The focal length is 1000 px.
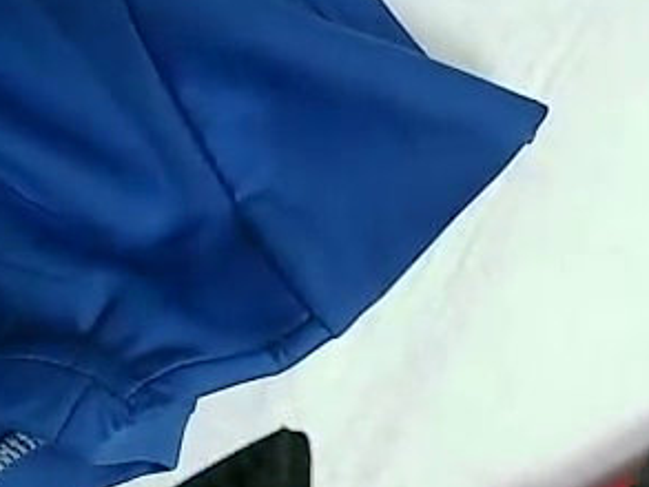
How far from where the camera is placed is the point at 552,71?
27.6cm

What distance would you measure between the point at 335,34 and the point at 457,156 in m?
0.04

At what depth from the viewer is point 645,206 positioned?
282 millimetres

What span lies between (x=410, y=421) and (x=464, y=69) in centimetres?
9.6

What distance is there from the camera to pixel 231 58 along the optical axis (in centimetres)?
25.2

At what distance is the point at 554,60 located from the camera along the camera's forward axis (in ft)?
0.90

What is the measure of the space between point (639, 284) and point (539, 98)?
6.0cm

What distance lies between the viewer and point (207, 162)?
25.5 cm

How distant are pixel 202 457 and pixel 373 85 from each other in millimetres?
106

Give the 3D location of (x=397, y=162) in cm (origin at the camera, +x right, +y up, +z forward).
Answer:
(1.9, 2.1, 25.9)

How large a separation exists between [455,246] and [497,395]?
0.142 feet

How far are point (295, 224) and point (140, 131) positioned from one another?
4.5 centimetres

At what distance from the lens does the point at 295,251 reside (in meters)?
0.26

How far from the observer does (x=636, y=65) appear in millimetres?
280

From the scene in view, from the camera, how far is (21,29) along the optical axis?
0.810 ft

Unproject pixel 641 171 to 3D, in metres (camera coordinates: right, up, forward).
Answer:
(0.089, 0.020, 0.281)

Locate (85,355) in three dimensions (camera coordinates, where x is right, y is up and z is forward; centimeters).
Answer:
(-5.8, -2.7, 24.1)

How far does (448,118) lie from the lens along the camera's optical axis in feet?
0.84
